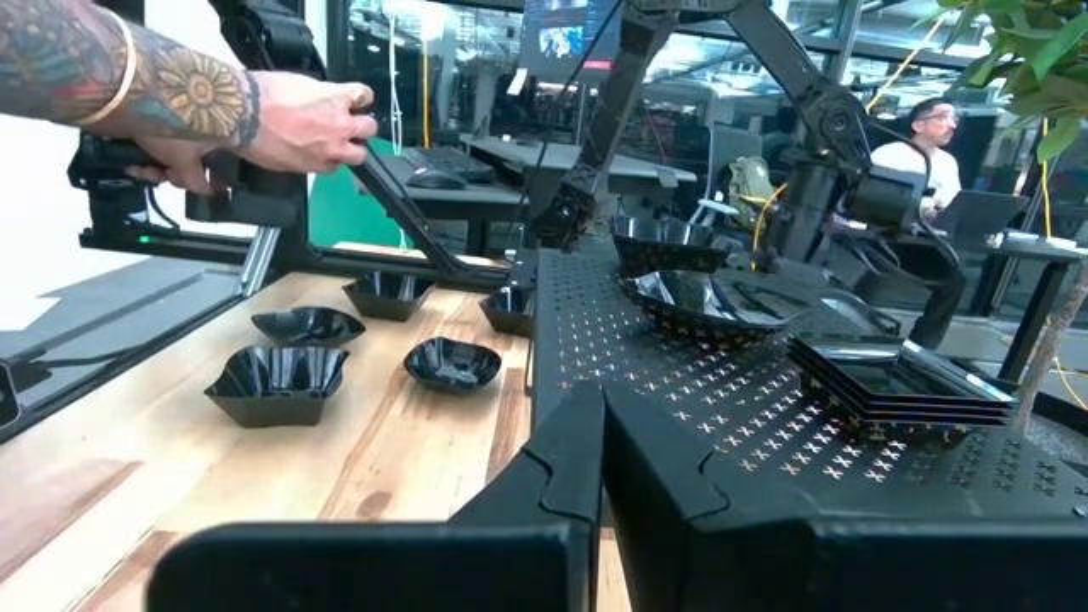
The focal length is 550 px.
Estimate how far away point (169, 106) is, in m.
0.332
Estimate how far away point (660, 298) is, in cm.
29.9
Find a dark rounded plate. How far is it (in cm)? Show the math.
Location: (454, 366)
Edges: (406, 355), (496, 375)
Size in the image = sqrt((496 - 406)**2 + (375 - 355)**2) = 92 px
Physical size ~ 8.3 cm
Distance from the camera = focal length * physical size / size in the image = 550 * 8.3 / 92 = 49.6 cm
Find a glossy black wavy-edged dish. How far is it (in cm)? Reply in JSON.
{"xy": [255, 381], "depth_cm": 43.8}
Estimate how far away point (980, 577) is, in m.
0.036
